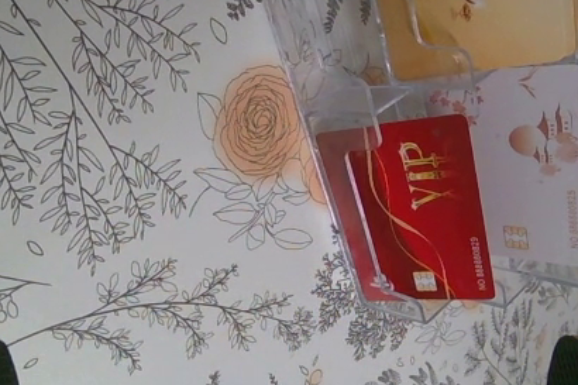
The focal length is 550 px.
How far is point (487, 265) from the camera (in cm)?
21.1
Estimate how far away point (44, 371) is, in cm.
15.7
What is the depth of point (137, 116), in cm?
16.2
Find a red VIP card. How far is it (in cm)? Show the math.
Position in the image: (413, 184)
Opposite edges: (365, 222), (479, 204)
Size in the image = √((479 - 365)² + (222 - 204)²) = 115 px
True size ≈ 4.3 cm
Distance from the camera = focal length · true size / size in the image = 550 · 4.3 / 115 = 20.6 cm
